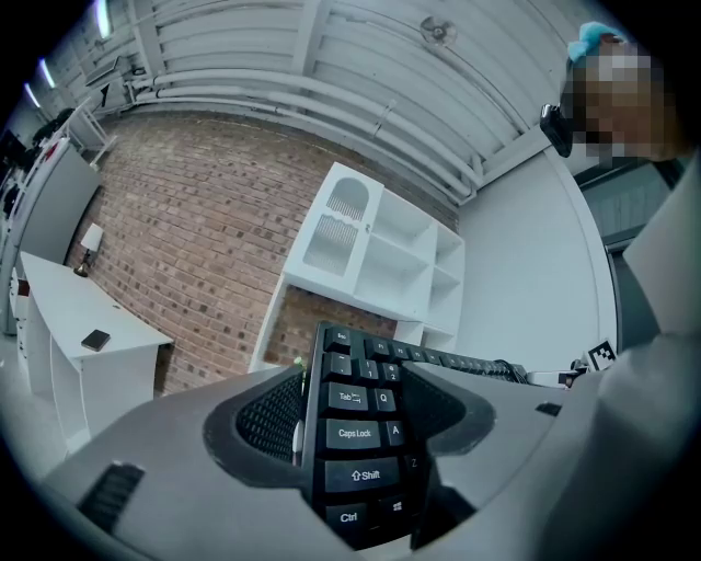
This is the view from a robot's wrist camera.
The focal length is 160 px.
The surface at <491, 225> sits 1.141 meters from the camera.
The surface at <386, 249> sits 0.860 meters from the camera.
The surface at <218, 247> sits 0.796 meters from the camera.
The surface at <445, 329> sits 0.807 meters from the camera.
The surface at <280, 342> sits 0.826 meters from the camera.
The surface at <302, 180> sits 1.048 meters from the camera.
